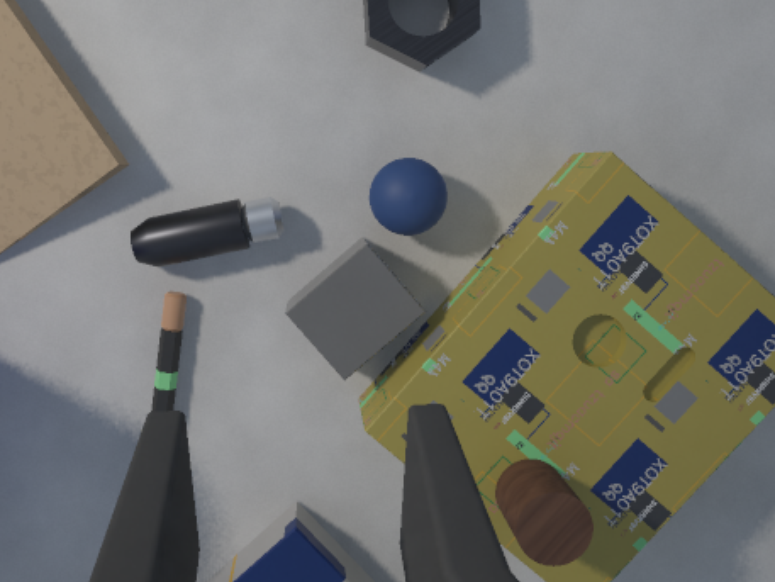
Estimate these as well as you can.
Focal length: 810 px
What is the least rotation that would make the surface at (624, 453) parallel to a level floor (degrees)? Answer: 0°
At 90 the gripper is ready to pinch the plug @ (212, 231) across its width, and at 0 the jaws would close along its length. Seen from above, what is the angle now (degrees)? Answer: 11°
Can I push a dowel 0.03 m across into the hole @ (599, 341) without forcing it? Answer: No
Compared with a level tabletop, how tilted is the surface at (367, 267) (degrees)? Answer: 0°
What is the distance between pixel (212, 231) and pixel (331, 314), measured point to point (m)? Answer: 0.05 m
